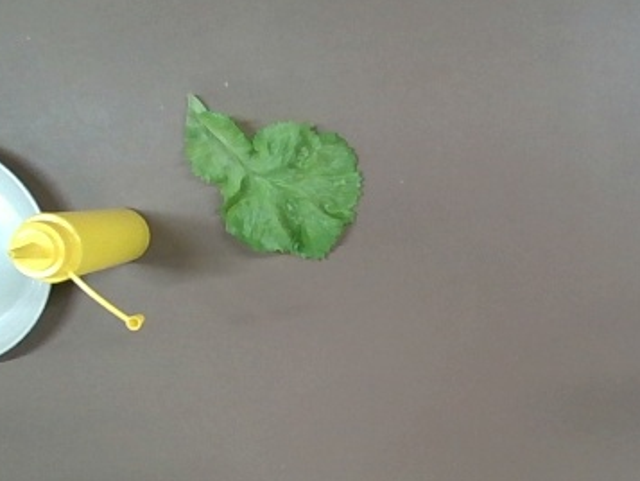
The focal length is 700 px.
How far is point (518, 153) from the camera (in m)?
0.598
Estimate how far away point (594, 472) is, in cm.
64.7
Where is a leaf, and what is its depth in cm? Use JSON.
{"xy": [289, 182], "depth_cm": 59.3}
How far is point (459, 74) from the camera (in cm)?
58.7
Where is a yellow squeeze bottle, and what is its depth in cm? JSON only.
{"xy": [54, 246], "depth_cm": 45.9}
